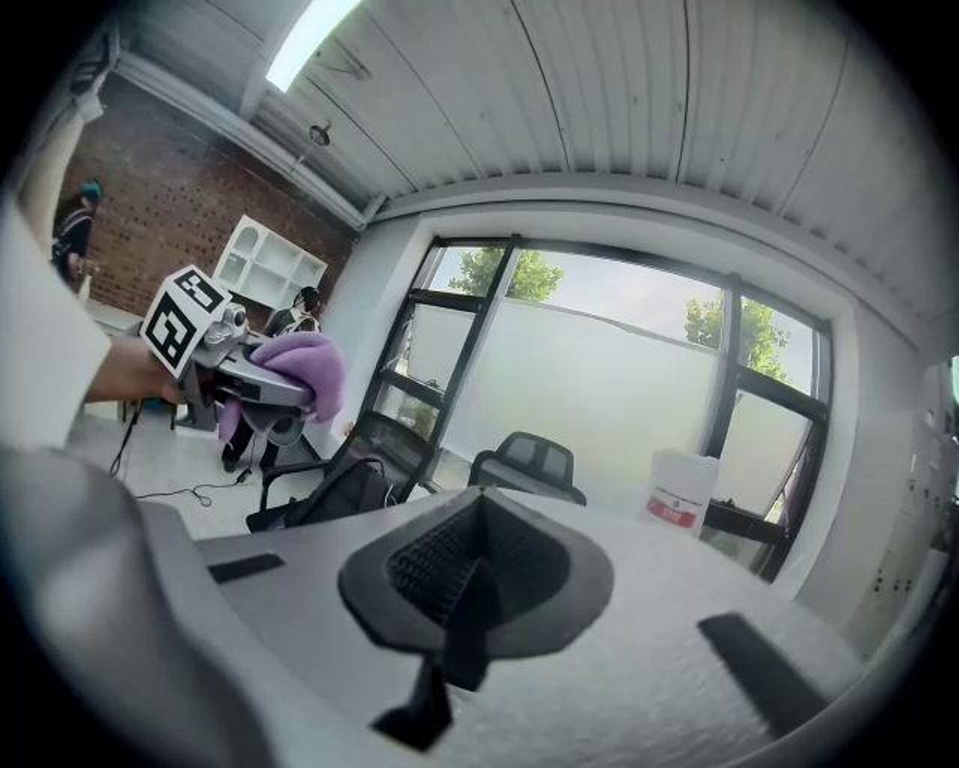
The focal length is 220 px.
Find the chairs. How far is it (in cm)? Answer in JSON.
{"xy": [528, 456], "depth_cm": 97.7}
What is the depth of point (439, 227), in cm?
200.2
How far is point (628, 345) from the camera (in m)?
1.31
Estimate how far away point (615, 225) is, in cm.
120.8
